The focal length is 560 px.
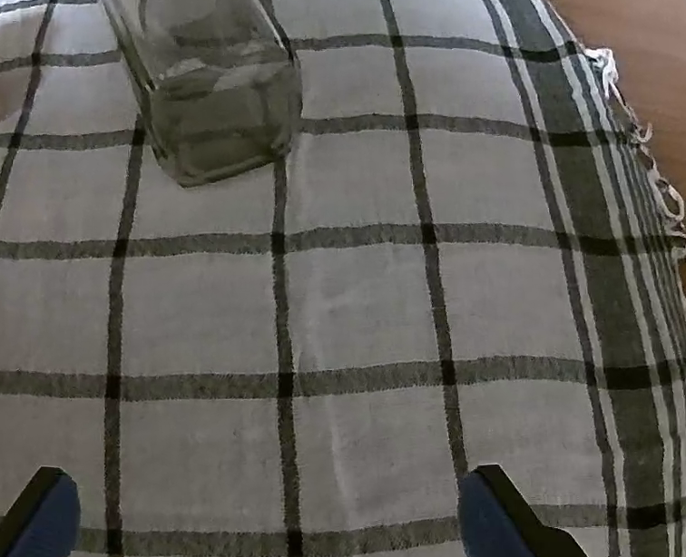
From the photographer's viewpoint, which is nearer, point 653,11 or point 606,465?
point 606,465

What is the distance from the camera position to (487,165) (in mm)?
222

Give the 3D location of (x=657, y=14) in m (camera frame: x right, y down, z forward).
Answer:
(0.221, -0.181, 0.308)

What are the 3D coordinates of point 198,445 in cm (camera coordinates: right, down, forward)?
(-4.5, 5.3, 16.7)

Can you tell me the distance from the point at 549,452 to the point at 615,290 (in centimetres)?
7.2

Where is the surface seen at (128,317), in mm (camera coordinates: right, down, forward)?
(-73, 13, 181)

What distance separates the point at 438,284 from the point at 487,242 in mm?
28

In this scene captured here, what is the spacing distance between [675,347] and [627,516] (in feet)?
0.23

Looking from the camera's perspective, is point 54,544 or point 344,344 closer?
point 54,544

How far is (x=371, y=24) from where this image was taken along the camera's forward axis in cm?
25.0

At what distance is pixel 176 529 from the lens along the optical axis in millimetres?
155

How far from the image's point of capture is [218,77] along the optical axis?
6.16 inches

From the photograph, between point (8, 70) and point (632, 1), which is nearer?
point (8, 70)

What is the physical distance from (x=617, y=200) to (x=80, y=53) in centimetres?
25.2

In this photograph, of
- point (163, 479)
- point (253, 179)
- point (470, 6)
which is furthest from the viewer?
point (470, 6)

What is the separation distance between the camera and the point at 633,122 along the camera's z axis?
0.827 feet

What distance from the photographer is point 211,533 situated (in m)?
0.16

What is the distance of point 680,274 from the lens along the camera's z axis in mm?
222

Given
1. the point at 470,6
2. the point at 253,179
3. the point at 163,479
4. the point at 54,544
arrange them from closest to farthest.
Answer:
1. the point at 54,544
2. the point at 163,479
3. the point at 253,179
4. the point at 470,6

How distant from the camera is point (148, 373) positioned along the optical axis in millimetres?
174

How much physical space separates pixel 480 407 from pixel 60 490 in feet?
0.45

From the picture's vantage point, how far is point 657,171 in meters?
0.23

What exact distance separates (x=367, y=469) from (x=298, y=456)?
2.2 cm
